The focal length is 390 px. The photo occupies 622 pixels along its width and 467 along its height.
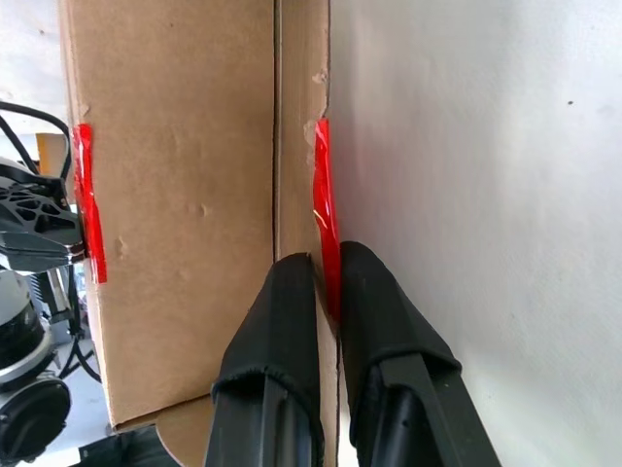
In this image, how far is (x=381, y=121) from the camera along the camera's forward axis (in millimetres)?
126

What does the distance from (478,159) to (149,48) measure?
0.098 metres

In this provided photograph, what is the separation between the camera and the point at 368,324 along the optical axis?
65mm

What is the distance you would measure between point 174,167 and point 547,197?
4.13 inches

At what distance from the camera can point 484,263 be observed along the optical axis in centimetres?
10.1

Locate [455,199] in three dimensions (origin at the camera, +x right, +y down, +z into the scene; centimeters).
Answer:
(4.1, -0.9, 10.6)

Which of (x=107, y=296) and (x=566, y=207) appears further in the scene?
(x=107, y=296)

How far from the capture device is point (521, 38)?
89 mm

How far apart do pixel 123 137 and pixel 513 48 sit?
10.7 cm

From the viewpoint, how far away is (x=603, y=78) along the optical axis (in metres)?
0.077

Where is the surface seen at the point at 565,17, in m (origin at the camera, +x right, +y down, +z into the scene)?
(0.055, -0.046, 0.081)

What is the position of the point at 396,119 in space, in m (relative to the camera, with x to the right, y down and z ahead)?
(0.028, -0.036, 0.121)

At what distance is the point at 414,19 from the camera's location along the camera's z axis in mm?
112

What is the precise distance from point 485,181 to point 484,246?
17 mm

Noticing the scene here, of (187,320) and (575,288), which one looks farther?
(187,320)

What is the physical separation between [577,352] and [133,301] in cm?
12.8

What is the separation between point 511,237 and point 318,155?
5.4cm

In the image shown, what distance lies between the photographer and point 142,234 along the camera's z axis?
0.124 metres

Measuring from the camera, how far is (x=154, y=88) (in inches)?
4.52

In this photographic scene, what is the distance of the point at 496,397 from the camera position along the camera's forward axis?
0.103 meters

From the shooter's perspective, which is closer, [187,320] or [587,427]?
[587,427]
